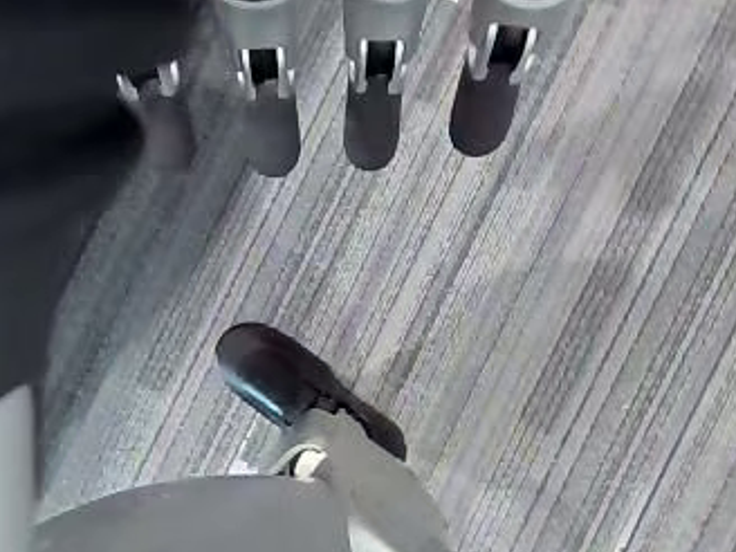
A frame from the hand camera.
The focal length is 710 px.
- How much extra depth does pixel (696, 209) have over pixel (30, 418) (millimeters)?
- Approximately 555 mm
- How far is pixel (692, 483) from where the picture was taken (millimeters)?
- Approximately 606 mm
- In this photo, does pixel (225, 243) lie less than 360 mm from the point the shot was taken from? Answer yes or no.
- No
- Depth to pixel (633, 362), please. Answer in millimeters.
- Approximately 610 mm
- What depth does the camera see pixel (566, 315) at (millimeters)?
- Approximately 612 mm
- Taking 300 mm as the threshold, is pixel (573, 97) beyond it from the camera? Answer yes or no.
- Yes
